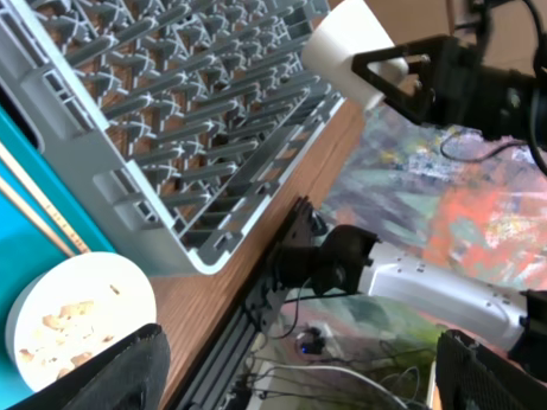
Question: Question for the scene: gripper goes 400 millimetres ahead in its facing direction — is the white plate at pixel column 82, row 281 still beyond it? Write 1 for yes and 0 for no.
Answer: 0

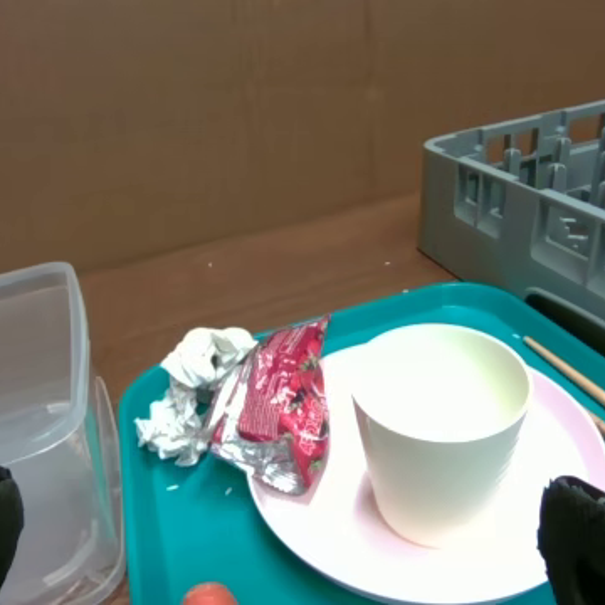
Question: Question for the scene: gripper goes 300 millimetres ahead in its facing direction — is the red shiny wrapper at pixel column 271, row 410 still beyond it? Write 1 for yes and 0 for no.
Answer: 0

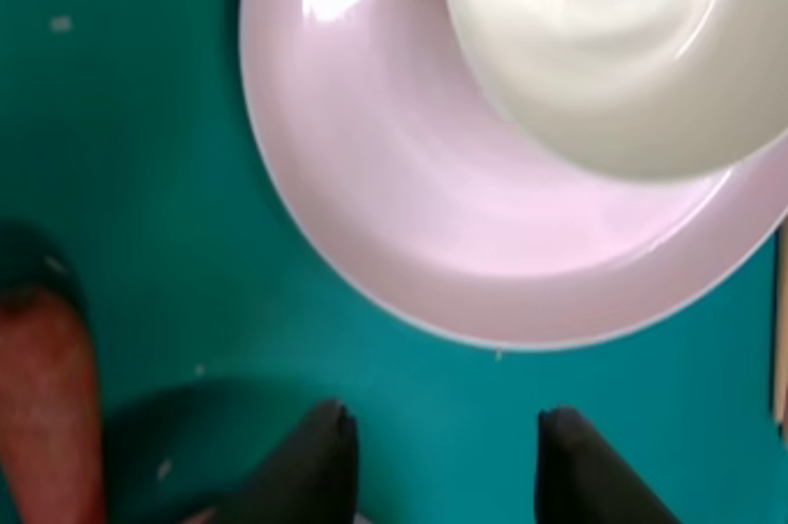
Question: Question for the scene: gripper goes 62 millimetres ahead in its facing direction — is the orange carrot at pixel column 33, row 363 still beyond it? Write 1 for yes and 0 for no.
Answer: 1

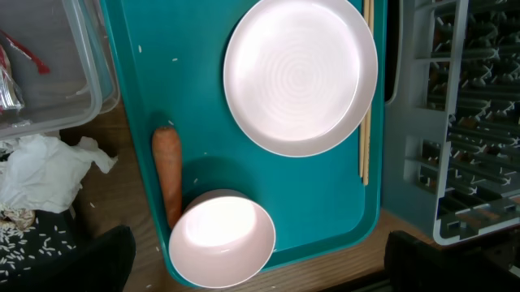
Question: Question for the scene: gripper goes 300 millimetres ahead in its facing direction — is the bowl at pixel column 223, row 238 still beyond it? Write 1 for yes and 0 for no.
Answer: 0

